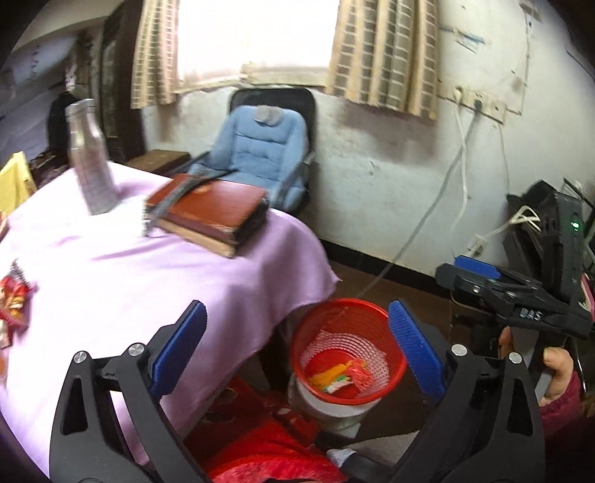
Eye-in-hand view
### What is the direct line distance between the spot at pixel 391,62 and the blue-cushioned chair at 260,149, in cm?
67.3 cm.

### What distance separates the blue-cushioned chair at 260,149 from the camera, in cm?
98.1 cm.

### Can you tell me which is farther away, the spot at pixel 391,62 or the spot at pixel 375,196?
The spot at pixel 375,196.

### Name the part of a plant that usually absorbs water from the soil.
The roots

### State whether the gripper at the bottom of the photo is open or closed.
Open

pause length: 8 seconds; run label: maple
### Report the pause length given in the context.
8 seconds

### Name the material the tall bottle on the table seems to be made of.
Metal

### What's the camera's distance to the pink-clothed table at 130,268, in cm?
21.1 cm.

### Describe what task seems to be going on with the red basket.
Possibly putting items into the basket

